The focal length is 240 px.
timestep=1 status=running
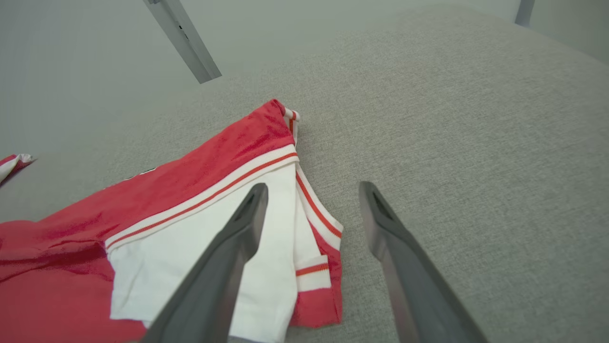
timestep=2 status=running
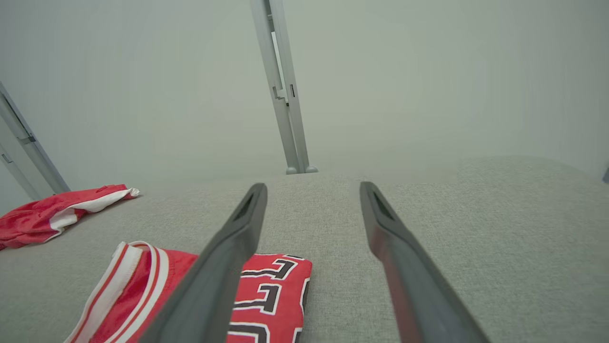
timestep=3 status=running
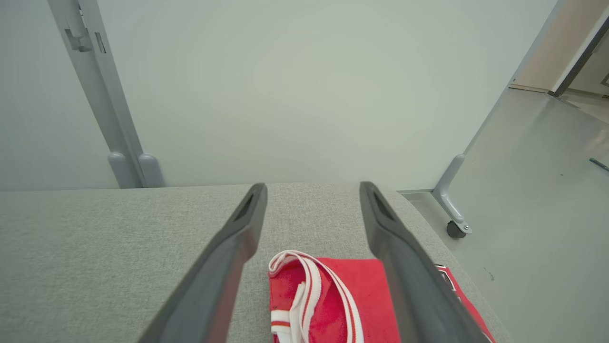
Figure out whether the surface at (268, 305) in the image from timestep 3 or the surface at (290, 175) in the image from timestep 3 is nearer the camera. The surface at (268, 305) in the image from timestep 3.
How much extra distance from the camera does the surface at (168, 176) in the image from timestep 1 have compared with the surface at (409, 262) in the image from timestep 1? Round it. Around 16 cm, I think.
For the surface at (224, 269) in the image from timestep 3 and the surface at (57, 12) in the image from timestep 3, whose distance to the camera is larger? The more distant is the surface at (57, 12) in the image from timestep 3.
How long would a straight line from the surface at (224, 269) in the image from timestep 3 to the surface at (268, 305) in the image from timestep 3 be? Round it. They're about 18 cm apart.
